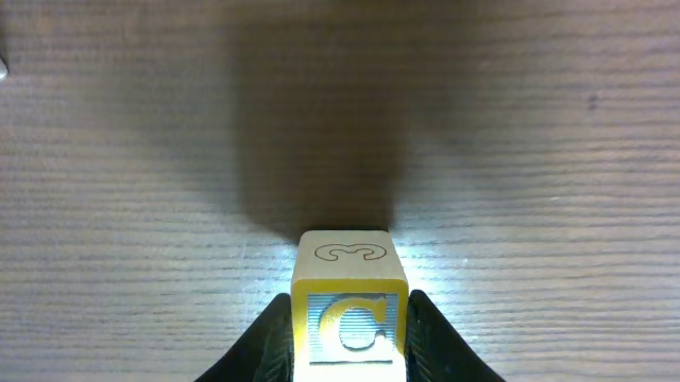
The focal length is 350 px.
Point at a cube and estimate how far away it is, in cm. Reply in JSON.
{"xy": [351, 284], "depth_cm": 8.3}
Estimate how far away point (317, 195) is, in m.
0.111
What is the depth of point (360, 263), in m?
0.091
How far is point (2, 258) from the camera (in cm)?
11.5
